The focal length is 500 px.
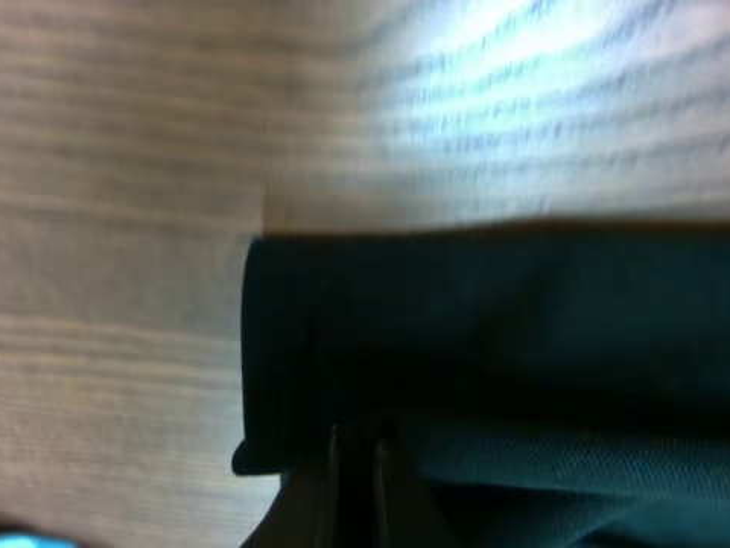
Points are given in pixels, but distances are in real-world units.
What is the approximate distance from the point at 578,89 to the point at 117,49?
135 mm

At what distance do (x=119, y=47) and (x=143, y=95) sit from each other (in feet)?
0.05

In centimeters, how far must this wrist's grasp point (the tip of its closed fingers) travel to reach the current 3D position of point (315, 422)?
8.5

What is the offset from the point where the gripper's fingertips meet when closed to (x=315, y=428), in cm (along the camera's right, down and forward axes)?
(-1.6, 2.2, 8.2)

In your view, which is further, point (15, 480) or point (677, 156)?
point (15, 480)

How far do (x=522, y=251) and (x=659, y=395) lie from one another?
7.4 cm

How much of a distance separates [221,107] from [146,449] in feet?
0.44

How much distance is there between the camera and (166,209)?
0.16 meters

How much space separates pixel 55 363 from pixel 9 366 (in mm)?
17

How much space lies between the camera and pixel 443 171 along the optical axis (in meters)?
0.15

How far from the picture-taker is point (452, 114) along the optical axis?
148 mm

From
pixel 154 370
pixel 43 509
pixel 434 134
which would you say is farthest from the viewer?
pixel 43 509

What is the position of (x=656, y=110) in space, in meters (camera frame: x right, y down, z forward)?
(0.087, -0.049, 0.148)

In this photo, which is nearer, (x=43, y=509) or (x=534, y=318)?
(x=534, y=318)

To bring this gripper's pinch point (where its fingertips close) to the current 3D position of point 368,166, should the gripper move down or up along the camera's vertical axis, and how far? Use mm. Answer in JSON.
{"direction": "up", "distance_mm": 67}

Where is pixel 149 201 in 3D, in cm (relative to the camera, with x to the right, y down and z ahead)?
(-6.9, -2.3, 15.7)

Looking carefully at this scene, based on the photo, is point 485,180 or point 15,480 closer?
point 485,180

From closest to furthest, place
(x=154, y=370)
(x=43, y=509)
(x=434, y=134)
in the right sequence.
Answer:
(x=434, y=134)
(x=154, y=370)
(x=43, y=509)

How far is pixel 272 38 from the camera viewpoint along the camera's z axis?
0.460 feet

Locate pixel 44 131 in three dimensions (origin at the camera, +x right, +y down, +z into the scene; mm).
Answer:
(-98, -44, 149)

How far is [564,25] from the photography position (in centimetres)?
13.9

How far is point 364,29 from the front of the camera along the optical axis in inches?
5.50

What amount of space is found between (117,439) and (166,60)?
14.1cm

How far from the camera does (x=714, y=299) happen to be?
0.533ft

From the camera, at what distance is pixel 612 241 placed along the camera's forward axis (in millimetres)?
159

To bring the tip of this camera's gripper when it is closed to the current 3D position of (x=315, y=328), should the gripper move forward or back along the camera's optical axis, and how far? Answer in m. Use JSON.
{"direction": "forward", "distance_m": 0.074}

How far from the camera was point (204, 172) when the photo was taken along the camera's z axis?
154mm
